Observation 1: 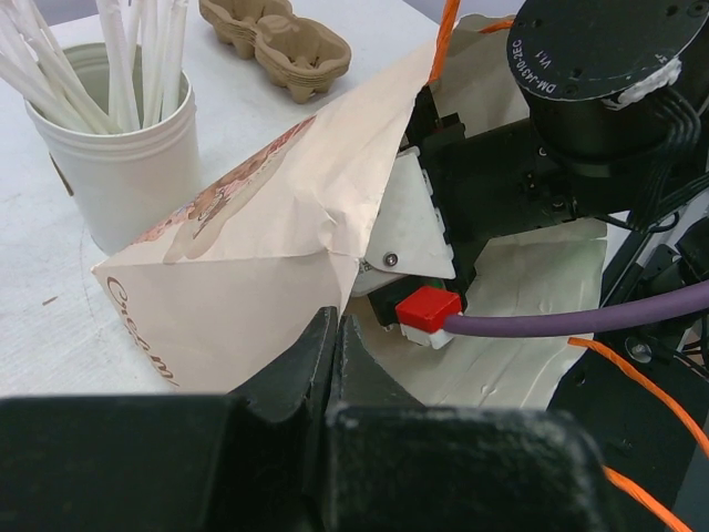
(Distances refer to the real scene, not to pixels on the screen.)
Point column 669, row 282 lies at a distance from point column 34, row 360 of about 606mm.
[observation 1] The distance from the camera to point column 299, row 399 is 76mm.
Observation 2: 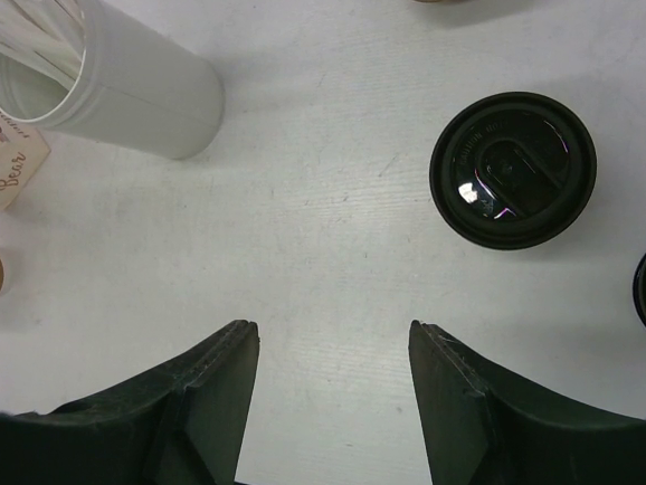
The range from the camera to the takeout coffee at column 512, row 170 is 233mm.
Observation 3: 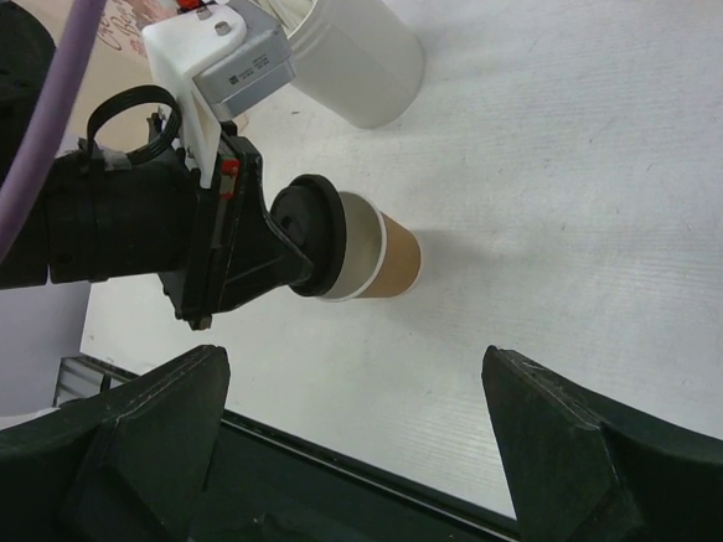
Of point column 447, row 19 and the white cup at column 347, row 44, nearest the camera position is the white cup at column 347, row 44.
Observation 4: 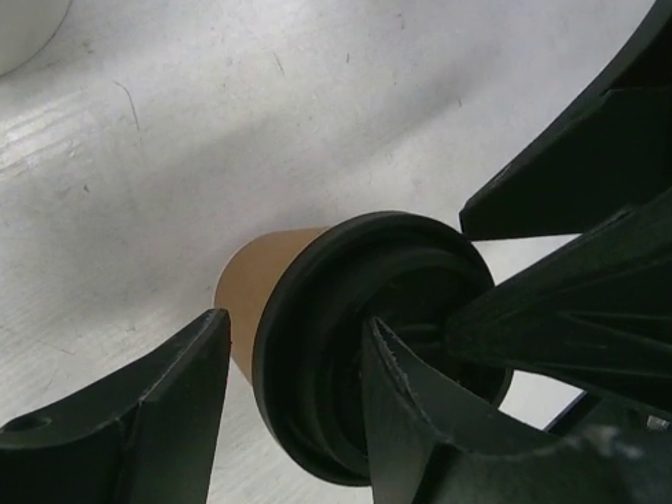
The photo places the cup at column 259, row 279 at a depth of 191mm.
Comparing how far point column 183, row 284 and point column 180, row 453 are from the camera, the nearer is point column 180, row 453.
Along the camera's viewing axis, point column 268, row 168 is 244mm out.
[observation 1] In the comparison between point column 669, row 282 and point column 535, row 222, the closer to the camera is point column 535, row 222.
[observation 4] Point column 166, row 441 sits 88mm from the camera.
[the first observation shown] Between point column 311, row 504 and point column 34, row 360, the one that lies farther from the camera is point column 34, row 360.
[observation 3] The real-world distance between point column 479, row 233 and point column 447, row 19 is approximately 211mm.
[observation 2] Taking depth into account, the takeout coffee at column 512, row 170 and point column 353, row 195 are 161mm apart.
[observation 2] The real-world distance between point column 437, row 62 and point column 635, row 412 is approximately 295mm.
